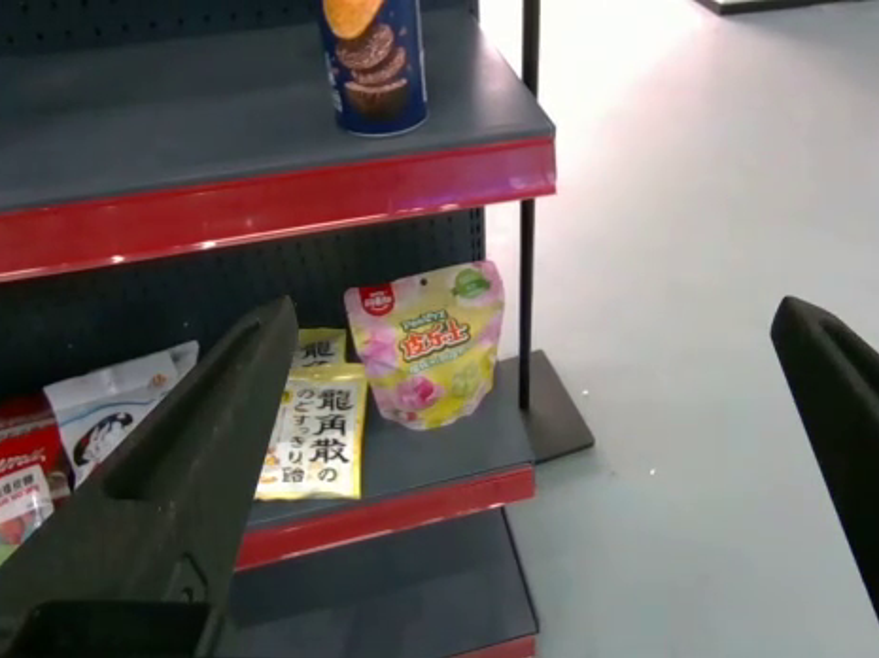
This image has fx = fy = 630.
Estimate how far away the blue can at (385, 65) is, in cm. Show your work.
Actual span ~ 6.1 cm
Edges: (330, 70), (422, 63)
Apparent span = sqrt((422 - 330)**2 + (70 - 63)**2) = 92 px
Distance from the camera = focal length * actual span / apparent span = 630 * 6.1 / 92 = 41.8 cm
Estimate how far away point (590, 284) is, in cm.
189.2
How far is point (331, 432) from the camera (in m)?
0.760
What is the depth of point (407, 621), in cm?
103.5
